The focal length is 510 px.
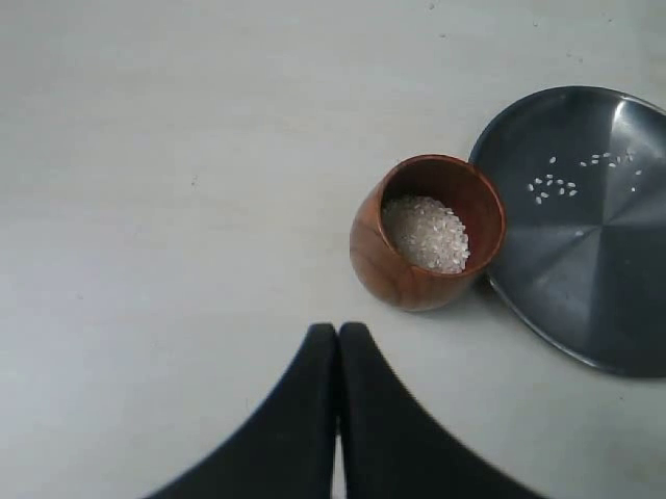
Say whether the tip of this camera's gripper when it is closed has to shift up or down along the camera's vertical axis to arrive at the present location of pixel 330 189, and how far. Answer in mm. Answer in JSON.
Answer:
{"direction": "up", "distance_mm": 56}

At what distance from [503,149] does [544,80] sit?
84mm

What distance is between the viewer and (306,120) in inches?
13.89

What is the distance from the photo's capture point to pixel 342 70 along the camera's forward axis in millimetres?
372

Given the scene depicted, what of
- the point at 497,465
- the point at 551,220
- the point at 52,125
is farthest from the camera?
the point at 551,220

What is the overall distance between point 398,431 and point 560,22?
436 millimetres

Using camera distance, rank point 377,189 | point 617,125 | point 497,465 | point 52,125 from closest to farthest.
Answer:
point 377,189, point 497,465, point 52,125, point 617,125

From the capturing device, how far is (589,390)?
0.309m

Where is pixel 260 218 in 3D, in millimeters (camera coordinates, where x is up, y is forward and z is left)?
(5, 321, 44)

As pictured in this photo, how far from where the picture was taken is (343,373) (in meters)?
0.093

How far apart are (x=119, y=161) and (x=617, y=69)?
37.9 centimetres

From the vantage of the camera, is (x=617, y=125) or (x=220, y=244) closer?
(x=220, y=244)

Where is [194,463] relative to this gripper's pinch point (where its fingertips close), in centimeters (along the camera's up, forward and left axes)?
(-9.0, 14.6, 7.2)

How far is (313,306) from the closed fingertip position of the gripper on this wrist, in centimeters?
18.6

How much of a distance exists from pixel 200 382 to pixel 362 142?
0.184m

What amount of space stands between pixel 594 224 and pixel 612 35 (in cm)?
17.7

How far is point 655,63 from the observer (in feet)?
1.372

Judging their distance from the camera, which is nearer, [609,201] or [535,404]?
[535,404]

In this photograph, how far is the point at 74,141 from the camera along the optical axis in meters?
0.323

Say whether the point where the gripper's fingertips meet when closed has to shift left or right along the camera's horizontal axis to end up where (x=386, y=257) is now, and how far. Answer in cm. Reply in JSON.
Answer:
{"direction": "right", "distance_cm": 2.5}

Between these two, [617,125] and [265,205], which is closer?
[265,205]

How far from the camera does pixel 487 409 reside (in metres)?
0.297

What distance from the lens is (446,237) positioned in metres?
0.294

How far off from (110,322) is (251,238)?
0.298 feet

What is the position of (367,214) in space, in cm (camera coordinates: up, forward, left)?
(0.6, 26.0, -1.9)

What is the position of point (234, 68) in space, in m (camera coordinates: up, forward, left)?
(0.111, 0.360, 0.068)

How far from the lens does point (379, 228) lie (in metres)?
0.244
